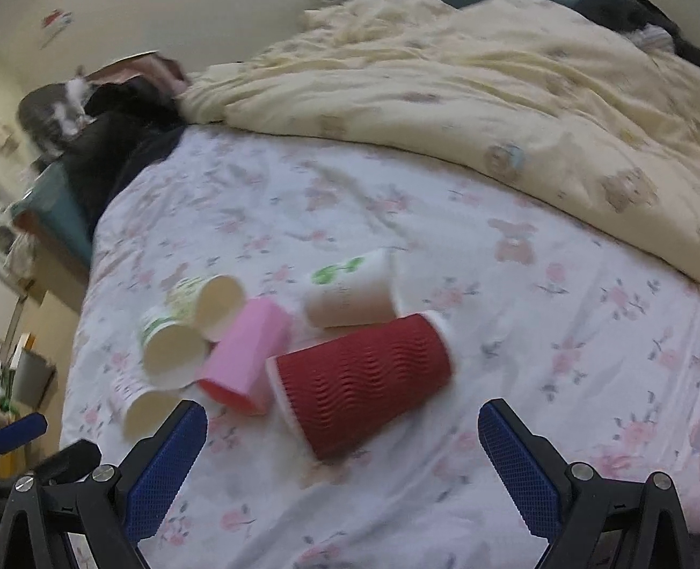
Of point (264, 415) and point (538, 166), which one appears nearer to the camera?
point (264, 415)

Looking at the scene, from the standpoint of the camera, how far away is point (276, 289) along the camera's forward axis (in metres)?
0.365

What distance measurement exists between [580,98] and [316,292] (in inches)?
19.83

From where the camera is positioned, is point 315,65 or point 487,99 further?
point 315,65

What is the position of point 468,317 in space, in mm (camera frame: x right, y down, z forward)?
(107, 29, 284)

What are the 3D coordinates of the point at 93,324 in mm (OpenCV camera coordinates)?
(-392, 54, 391)

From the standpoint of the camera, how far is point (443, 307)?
0.299 metres

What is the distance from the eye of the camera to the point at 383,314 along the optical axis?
10.75 inches

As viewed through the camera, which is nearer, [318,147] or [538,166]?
[538,166]

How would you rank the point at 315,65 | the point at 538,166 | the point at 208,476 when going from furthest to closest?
the point at 315,65 > the point at 538,166 > the point at 208,476

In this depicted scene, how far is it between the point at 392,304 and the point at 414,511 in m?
0.162

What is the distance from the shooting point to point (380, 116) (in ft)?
1.432

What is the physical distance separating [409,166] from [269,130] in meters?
0.333

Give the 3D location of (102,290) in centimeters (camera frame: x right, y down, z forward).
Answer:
(-41.2, 0.2, 44.0)

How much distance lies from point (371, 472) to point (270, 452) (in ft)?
0.301

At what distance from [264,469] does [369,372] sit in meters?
0.135

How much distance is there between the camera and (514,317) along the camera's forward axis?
266mm

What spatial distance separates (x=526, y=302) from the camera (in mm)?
269

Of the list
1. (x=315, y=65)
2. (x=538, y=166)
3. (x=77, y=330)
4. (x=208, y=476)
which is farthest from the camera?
(x=315, y=65)

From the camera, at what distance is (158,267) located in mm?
446

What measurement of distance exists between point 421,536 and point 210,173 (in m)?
0.651

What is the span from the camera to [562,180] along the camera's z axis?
301 millimetres

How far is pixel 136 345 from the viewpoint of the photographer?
36.6 cm
